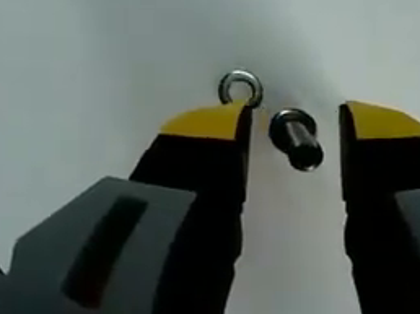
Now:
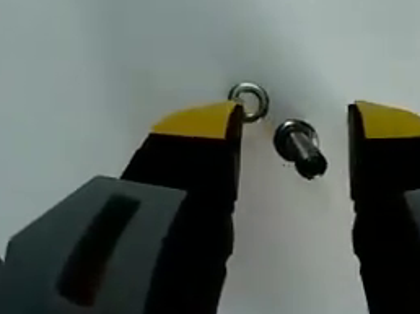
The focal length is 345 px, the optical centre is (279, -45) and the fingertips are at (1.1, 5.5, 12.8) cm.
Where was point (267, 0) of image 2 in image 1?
out of view
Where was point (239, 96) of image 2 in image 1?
[231, 86]
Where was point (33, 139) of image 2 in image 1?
[29, 140]
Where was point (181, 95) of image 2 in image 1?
[172, 87]
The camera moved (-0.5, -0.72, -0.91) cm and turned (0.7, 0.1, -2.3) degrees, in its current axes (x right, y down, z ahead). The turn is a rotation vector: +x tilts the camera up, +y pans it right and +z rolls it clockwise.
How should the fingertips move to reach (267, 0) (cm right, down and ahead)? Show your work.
Same point in image 1: out of view, so can't triangulate
Estimated depth ~ 17.3 cm
Right of the camera = (x - centre x) * depth / focal length = (267 - 279) * 17.3 / 345 = -0.6 cm
Down from the camera = (y - centre y) * depth / focal length = (0 - (-45)) * 17.3 / 345 = 2.3 cm
Offset = (right, down, depth) - fingertips = (-0.6, 2.3, 17.3) - (1.1, 5.5, 12.8) = (-1.7, -3.2, 4.5) cm
Between the fingers? no
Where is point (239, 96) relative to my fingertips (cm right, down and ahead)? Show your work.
Same point in image 1: (231, 86)
Lens distortion: significant, but it mostly cancels in the depth
Corrected for the turn = (231, 86) rotated by (-0.7, -0.1, 2.3) degrees = (225, 89)
Parallax in x = 225 - 239 = -14 px
Pixels from centre = 225 - 279 = -54 px
Depth = (focal length * move right - pixels from centre * move ahead) / parallax = (345 * (-0.5) - (-54) * (-0.91)) / (-14) = (-172.5 - 49.14) / (-14) = -221.64 / (-14) = 15.8 cm
Right of the camera ~ -2.0 cm
Down from the camera ~ 6.9 cm
Offset = (right, down, depth) - fingertips = (-2.0, 6.9, 15.8) - (1.1, 5.5, 12.8) = (-3.1, 1.4, 3.0) cm
Between the fingers? no
